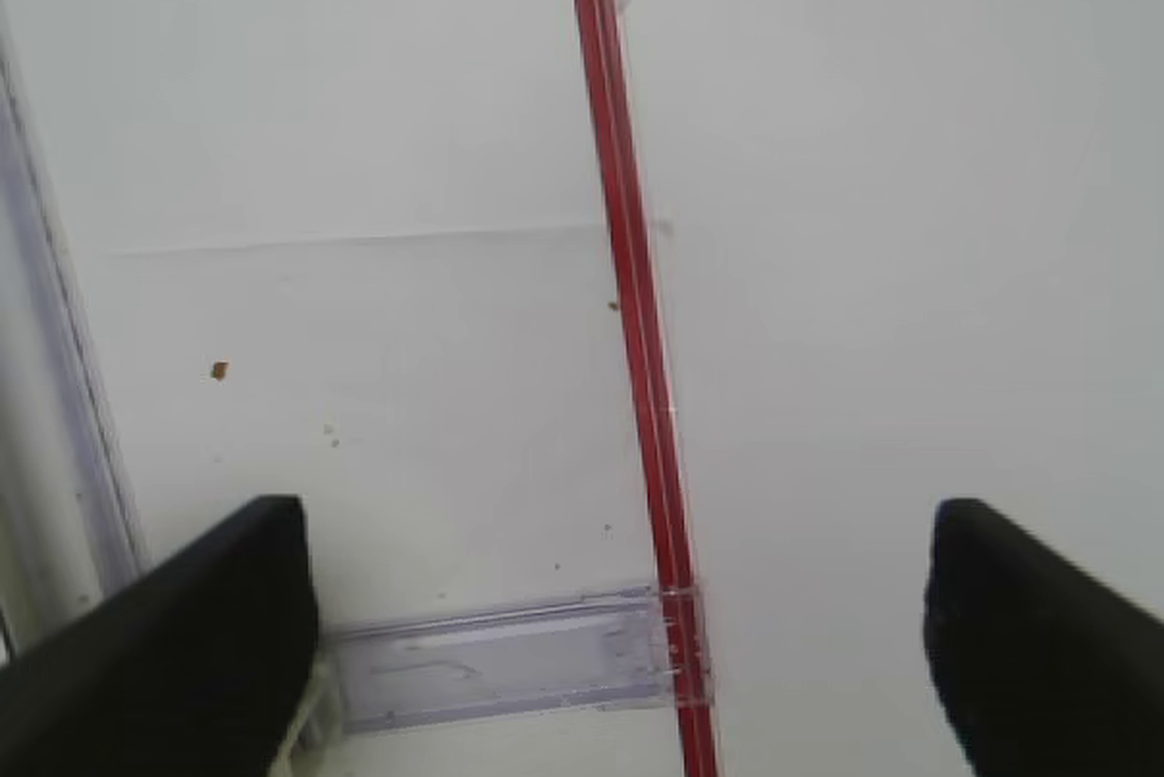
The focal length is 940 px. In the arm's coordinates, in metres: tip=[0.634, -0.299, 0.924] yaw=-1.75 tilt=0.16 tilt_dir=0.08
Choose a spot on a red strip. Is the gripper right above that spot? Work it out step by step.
Red strip: at (627, 263)
Going straight down, the gripper lands at: (639, 307)
Error right in the picture ~ -0.003 m
Error up in the picture ~ 0.013 m
Picture right, in the arm's axes = (cos(yaw), sin(yaw)) = (cos(-1.75), sin(-1.75)) = (-0.178, -0.984)
Picture up, in the arm's axes = (-sin(yaw), cos(yaw)) = (0.984, -0.178)
Move = error right * picture right + error up * picture up = -0.003 * (-0.178, -0.984) + 0.013 * (0.984, -0.178) = (0.013, 0.001) m
New position = tip + move = (0.634, -0.299) + (0.013, 0.001) = (0.647, -0.298) m
Length of the move = sqrt(0.013**2 + 0.001**2) = 0.013 m
Lined up (within 0.02 m)? 0.013 < 0.02, so yes
